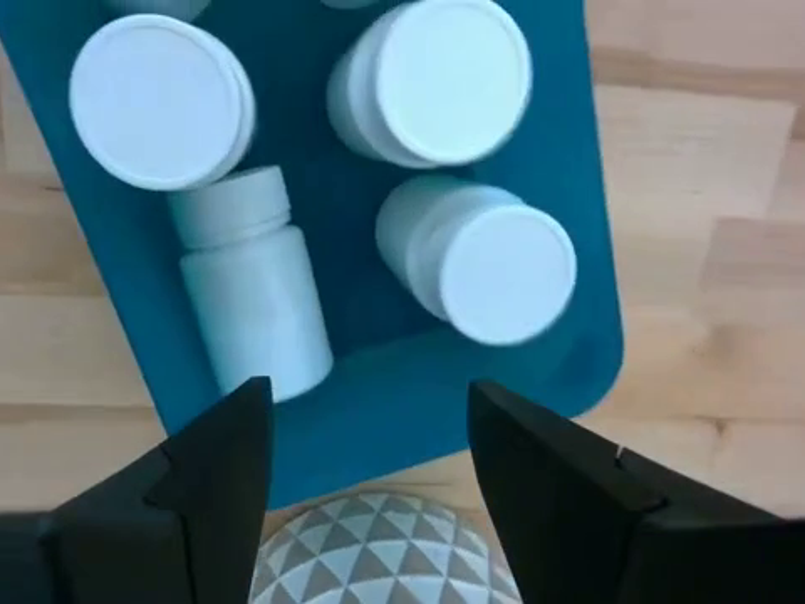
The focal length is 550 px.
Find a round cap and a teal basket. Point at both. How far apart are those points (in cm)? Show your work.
Round cap: at (156, 109), depth ≈ 11.5 cm
Teal basket: at (394, 369), depth ≈ 21.0 cm
Difference in the image plane ≈ 9.1 cm
Depth difference = 21.0 - 11.5 = 9.5 cm
Straight-line distance = sqrt(difference in the image plane^2 + depth difference^2) = sqrt(9.1^2 + 9.5^2) = 13.2 cm
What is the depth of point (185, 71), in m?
0.113
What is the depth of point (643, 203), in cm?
20.7
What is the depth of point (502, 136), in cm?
12.0
